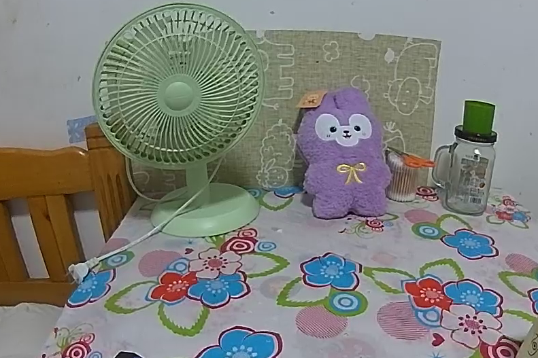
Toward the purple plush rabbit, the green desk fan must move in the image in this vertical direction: down.
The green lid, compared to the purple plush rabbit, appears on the right side in the image.
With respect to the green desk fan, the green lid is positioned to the right in the frame.
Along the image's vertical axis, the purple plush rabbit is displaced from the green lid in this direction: down.
